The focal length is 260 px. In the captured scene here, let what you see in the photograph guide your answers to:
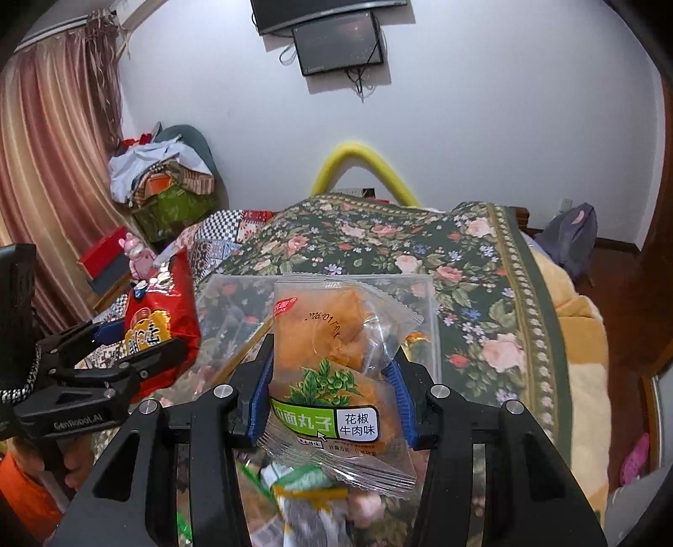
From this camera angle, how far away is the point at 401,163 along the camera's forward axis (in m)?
1.215

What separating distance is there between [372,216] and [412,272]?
10.74 inches

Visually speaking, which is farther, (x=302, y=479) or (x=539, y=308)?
(x=539, y=308)

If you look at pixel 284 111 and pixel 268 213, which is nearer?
pixel 268 213

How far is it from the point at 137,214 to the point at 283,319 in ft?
5.755

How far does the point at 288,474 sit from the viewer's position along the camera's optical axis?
0.164 metres

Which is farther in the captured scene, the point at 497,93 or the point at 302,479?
the point at 497,93

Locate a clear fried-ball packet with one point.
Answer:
(332,358)

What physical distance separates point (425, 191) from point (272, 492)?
4.634 ft

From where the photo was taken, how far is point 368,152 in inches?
47.67

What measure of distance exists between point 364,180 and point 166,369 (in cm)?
137.6

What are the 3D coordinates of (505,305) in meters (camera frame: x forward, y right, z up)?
(0.281, 0.230, -0.034)

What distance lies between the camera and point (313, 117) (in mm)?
1167

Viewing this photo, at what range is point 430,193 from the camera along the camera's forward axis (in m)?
1.273

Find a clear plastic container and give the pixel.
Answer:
[425,290]

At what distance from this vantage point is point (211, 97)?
3.856 ft

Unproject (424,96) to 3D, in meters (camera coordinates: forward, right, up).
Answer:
(0.940, 0.448, 0.862)

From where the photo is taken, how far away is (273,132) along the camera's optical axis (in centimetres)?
127.0

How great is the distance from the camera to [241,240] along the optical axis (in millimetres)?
911
